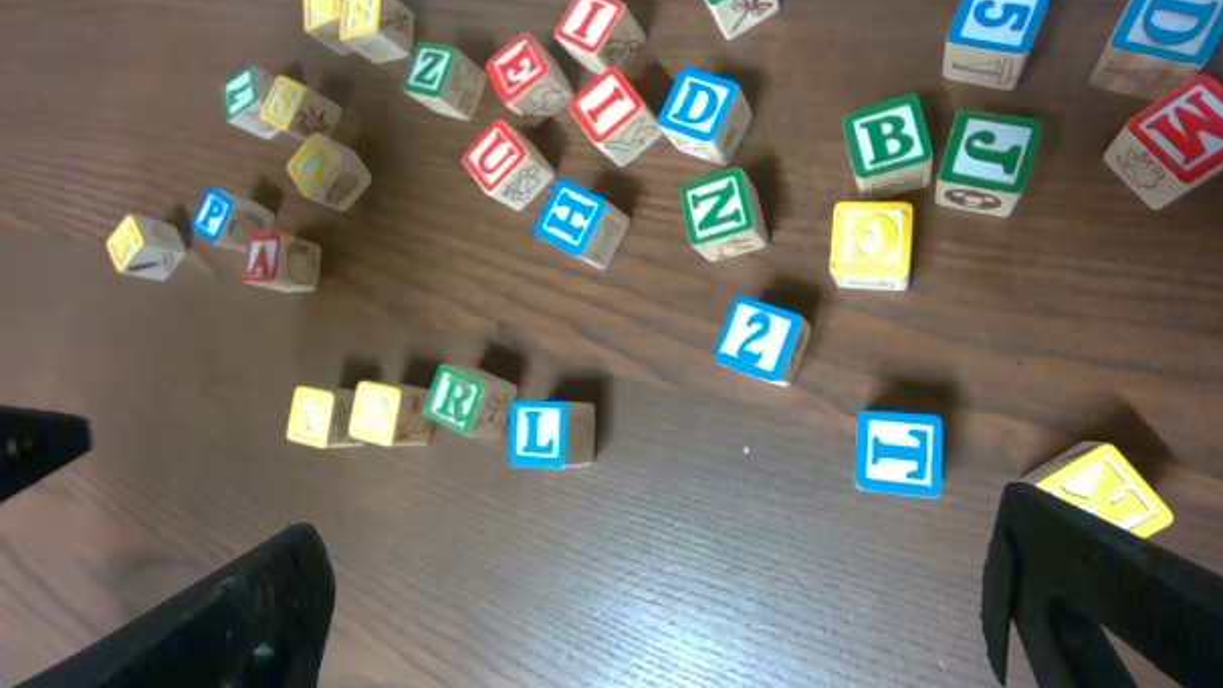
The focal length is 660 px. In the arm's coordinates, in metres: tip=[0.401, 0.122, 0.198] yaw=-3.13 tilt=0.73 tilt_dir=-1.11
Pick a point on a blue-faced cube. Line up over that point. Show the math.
Blue-faced cube: pixel (899, 436)
Spot straight below the gripper: (812, 498)
Offset right in the image ~ 0.037 m
Offset up in the image ~ 0.025 m
Image right, in the arm's axes = (cos(yaw), sin(yaw)) = (cos(-3.13), sin(-3.13)) = (-1.000, -0.012)
Image up, in the arm's axes = (-sin(yaw), cos(yaw)) = (0.012, -1.000)
Move = offset right * image right + offset up * image up = 0.037 * (-1.000, -0.012) + 0.025 * (0.012, -1.000) = (-0.037, -0.025) m
Target = tip + move = (0.401, 0.122) + (-0.037, -0.025) = (0.364, 0.097) m
Length of the move = sqrt((-0.037)**2 + (-0.025)**2) = 0.045 m
Lined up to begin with (within 0.02 m)? 0.045 >= 0.02, so no
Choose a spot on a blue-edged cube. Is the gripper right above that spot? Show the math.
Blue-edged cube: pixel (763, 333)
Spot straight below the gripper: (812, 498)
Offset right in the image ~ -0.012 m
Offset up in the image ~ 0.066 m
Image right, in the arm's axes = (cos(yaw), sin(yaw)) = (cos(-3.13), sin(-3.13)) = (-1.000, -0.012)
Image up, in the arm's axes = (-sin(yaw), cos(yaw)) = (0.012, -1.000)
Move = offset right * image right + offset up * image up = -0.012 * (-1.000, -0.012) + 0.066 * (0.012, -1.000) = (0.013, -0.066) m
Target = tip + move = (0.401, 0.122) + (0.013, -0.066) = (0.414, 0.056) m
Length of the move = sqrt(0.013**2 + (-0.066)**2) = 0.067 m
Lined up (within 0.02 m)? 0.067 >= 0.02, so no
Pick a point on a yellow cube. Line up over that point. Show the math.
Yellow cube: pixel (872, 235)
Spot straight below the gripper: (812, 498)
Offset right in the image ~ 0.033 m
Offset up in the image ~ 0.104 m
Image right, in the arm's axes = (cos(yaw), sin(yaw)) = (cos(-3.13), sin(-3.13)) = (-1.000, -0.012)
Image up, in the arm's axes = (-sin(yaw), cos(yaw)) = (0.012, -1.000)
Move = offset right * image right + offset up * image up = 0.033 * (-1.000, -0.012) + 0.104 * (0.012, -1.000) = (-0.032, -0.104) m
Target = tip + move = (0.401, 0.122) + (-0.032, -0.104) = (0.369, 0.018) m
Length of the move = sqrt((-0.032)**2 + (-0.104)**2) = 0.109 m
Lined up to begin with (within 0.02 m)? 0.109 >= 0.02, so no
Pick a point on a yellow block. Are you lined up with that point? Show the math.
Yellow block: pixel (1100, 485)
Spot straight below the gripper: (812, 498)
Offset right in the image ~ 0.100 m
Offset up in the image ~ 0.007 m
Image right, in the arm's axes = (cos(yaw), sin(yaw)) = (cos(-3.13), sin(-3.13)) = (-1.000, -0.012)
Image up, in the arm's axes = (-sin(yaw), cos(yaw)) = (0.012, -1.000)
Move = offset right * image right + offset up * image up = 0.100 * (-1.000, -0.012) + 0.007 * (0.012, -1.000) = (-0.100, -0.008) m
Target = tip + move = (0.401, 0.122) + (-0.100, -0.008) = (0.301, 0.114) m
Length of the move = sqrt((-0.100)**2 + (-0.008)**2) = 0.100 m
Lined up (within 0.02 m)? 0.100 >= 0.02, so no
